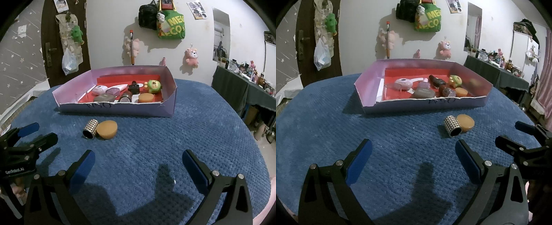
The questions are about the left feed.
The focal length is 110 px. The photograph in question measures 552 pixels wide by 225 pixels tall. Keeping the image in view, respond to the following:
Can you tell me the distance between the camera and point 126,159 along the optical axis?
145 mm

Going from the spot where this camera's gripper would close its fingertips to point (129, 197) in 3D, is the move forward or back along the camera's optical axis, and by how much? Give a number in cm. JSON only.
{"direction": "back", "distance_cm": 2.9}

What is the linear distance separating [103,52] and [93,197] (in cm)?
156.7

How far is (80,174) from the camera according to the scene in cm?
7.3

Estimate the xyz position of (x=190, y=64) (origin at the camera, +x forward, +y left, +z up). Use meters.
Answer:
(1.043, -0.632, 0.677)

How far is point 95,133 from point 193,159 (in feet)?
0.51

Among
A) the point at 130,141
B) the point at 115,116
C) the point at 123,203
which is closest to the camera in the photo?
the point at 123,203

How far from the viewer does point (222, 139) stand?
15.5 cm

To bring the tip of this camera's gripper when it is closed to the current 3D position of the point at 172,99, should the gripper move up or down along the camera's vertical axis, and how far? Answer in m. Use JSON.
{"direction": "up", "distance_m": 0.075}

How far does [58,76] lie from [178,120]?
3.816ft

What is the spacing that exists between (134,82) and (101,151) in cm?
26.3

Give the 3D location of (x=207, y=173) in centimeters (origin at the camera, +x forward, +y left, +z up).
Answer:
(6.3, -5.5, -4.2)

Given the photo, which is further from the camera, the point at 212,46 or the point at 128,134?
the point at 212,46

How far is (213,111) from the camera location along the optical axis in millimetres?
228

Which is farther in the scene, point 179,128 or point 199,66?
point 199,66

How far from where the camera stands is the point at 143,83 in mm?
364

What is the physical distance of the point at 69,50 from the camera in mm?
795

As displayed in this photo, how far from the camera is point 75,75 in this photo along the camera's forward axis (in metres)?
1.08

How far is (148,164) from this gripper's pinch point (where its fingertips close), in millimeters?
29

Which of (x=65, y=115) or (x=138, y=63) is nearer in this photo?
(x=65, y=115)

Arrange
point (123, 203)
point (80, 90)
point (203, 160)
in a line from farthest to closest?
point (80, 90)
point (203, 160)
point (123, 203)

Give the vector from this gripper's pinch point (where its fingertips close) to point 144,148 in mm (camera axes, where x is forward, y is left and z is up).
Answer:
(29, -8, -8)

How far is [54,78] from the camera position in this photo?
0.74 meters

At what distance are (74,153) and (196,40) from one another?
1545mm

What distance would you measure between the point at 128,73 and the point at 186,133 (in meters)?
0.31

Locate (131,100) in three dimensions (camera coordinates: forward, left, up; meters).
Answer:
(0.247, 0.016, 0.046)

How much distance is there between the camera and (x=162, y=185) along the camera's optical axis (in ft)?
0.36
